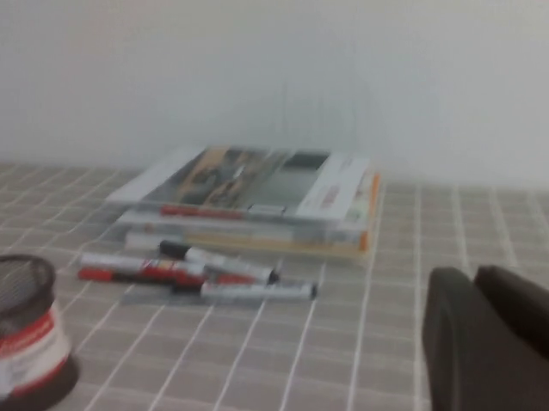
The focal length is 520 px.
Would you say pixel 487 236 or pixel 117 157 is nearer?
pixel 487 236

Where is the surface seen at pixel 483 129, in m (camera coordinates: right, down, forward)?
(0.289, -0.106, 0.732)

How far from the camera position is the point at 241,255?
23.34 inches

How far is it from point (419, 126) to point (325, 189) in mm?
209

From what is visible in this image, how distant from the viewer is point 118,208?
0.635 meters

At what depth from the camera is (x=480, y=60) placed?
698 mm

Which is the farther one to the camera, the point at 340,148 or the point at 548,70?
the point at 340,148

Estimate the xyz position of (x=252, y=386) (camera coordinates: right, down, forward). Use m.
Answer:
(-0.017, 0.143, 0.408)

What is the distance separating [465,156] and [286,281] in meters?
0.366

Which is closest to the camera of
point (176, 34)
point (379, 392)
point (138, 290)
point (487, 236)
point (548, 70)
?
point (379, 392)

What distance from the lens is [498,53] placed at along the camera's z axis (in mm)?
690

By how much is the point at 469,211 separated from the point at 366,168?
145 millimetres

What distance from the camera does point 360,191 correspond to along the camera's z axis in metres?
0.629

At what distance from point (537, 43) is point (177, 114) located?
0.512 meters

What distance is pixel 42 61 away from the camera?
2.700ft

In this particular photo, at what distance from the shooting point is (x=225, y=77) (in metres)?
0.775

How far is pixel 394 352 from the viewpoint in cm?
43.8

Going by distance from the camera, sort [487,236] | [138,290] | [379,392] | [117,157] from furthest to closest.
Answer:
[117,157], [487,236], [138,290], [379,392]

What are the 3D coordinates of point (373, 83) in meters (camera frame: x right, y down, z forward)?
(0.138, -0.171, 0.737)

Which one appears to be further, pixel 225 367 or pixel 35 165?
pixel 35 165

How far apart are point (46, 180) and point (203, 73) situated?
308 mm

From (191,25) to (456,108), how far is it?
0.392 meters

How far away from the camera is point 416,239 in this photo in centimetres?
61.9
